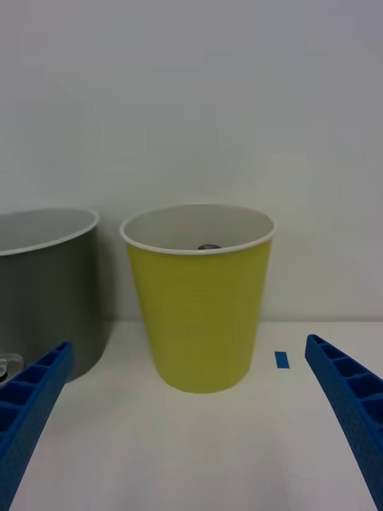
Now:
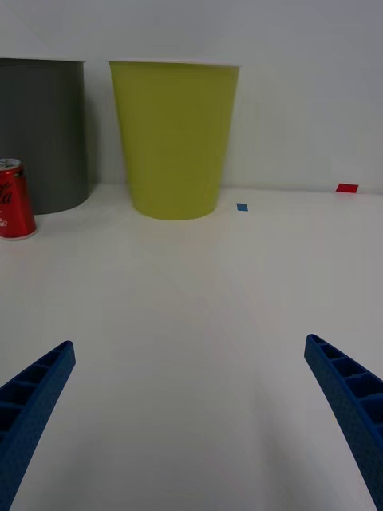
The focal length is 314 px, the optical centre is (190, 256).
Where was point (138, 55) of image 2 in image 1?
[157, 201]
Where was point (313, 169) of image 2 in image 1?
[363, 299]
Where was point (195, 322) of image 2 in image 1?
out of view
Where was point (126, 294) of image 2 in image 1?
out of view
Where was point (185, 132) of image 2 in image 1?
[216, 314]
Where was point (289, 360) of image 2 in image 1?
out of view
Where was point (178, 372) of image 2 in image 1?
out of view
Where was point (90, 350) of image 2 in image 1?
out of view
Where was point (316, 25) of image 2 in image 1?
[356, 161]
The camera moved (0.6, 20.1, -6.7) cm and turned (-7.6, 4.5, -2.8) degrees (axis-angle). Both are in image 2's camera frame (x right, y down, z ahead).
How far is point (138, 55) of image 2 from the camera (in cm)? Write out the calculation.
Same point in image 1: (157, 201)
Lens distortion: small
Without the rotation = (157, 201) rotated by (7.6, -4.5, 2.8) degrees = (134, 154)
Shift in y = 154 − 55 = 99 px
Pixels from centre = 154 − 256 = -102 px
Depth = (focal length × move down − pixels from centre × move ahead) ÷ shift = (314 × 20.1 − (-102) × (-6.7)) ÷ 99 = (6311.4 − 683.4) ÷ 99 = 5628 ÷ 99 = 56.8 cm
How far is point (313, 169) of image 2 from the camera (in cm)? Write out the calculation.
Same point in image 1: (363, 299)
Lens distortion: small
Without the rotation = (363, 299) rotated by (7.6, -4.5, 2.8) degrees = (329, 264)
Shift in y = 264 − 169 = 95 px
Pixels from centre = 264 − 256 = 8 px
Depth = (focal length × move down − pixels from centre × move ahead) ÷ shift = (314 × 20.1 − 8 × (-6.7)) ÷ 95 = (6311.4 − (-53.6)) ÷ 95 = 6365 ÷ 95 = 67.0 cm
